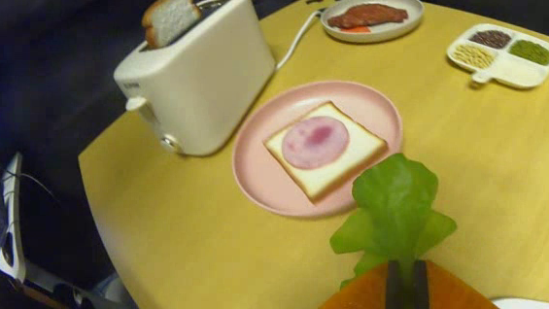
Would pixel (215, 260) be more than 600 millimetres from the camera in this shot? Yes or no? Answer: No.
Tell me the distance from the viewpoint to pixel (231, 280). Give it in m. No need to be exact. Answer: 0.32
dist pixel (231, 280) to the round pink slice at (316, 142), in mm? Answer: 197
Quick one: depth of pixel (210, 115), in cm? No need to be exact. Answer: 42
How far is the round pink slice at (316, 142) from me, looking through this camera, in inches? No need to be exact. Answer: 14
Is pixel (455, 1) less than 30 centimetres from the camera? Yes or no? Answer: No.
